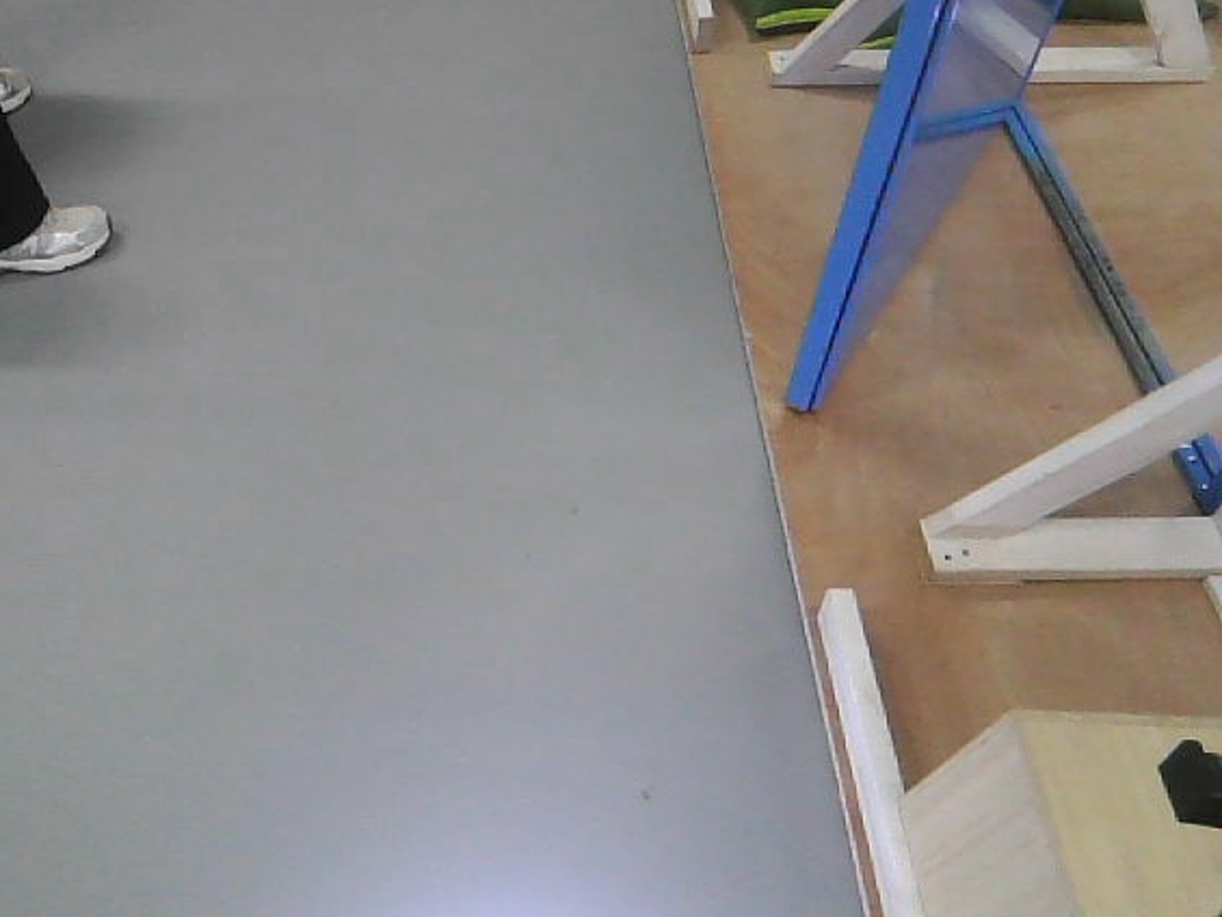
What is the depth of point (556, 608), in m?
1.434
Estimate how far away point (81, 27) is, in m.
2.411
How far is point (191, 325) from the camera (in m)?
1.776
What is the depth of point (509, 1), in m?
2.503
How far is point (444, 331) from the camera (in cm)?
176.2
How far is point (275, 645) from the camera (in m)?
1.411
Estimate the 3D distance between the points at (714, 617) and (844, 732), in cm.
21.5
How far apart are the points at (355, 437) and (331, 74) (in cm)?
92.6
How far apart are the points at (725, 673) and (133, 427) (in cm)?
95.3
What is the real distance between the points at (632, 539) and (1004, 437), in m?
0.588
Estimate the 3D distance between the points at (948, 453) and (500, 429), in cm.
66.5
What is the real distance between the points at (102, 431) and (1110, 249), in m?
1.694
